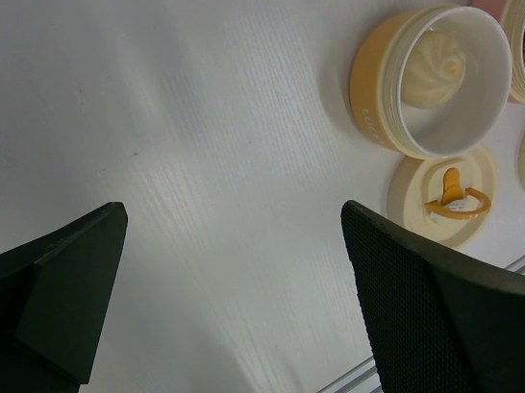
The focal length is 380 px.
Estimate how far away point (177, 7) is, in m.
0.250
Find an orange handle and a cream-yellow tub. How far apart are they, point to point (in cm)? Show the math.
Orange handle: pixel (444, 194), depth ≈ 34.3 cm
Cream-yellow tub: pixel (430, 81), depth ≈ 27.7 cm
Difference across the image ≈ 10.3 cm
Depth difference = 34.3 − 27.7 = 6.6 cm
Straight-line distance = √(difference across the image² + depth difference²) = √(10.3² + 6.6²) = 12.2 cm
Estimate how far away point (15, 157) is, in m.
0.239
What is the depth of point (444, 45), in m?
0.276
